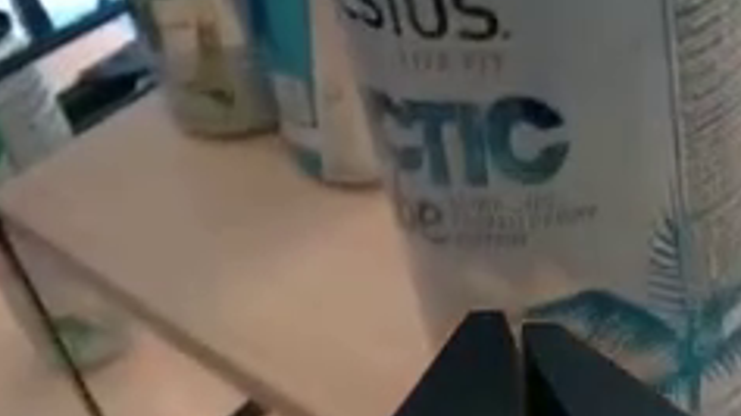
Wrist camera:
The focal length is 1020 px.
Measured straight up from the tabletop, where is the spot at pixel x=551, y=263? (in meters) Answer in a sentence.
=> The spot at pixel x=551, y=263 is 0.065 m above the tabletop.
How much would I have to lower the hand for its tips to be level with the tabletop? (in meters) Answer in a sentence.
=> The fingertips are 0.071 m off the tabletop.
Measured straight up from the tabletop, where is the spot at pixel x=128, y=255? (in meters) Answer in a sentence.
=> Relative to the tabletop, the height of the spot at pixel x=128, y=255 is 0.000 m.
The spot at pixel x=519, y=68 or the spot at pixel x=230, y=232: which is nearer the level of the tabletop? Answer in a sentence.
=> Of the spot at pixel x=519, y=68 and the spot at pixel x=230, y=232, the spot at pixel x=230, y=232 is lower.
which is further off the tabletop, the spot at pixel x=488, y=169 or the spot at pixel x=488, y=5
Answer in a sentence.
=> The one that's higher is the spot at pixel x=488, y=5.
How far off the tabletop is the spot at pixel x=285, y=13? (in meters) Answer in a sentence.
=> The spot at pixel x=285, y=13 is 0.056 m above the tabletop.
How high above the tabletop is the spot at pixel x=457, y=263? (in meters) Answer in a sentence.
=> The spot at pixel x=457, y=263 is 0.064 m above the tabletop.
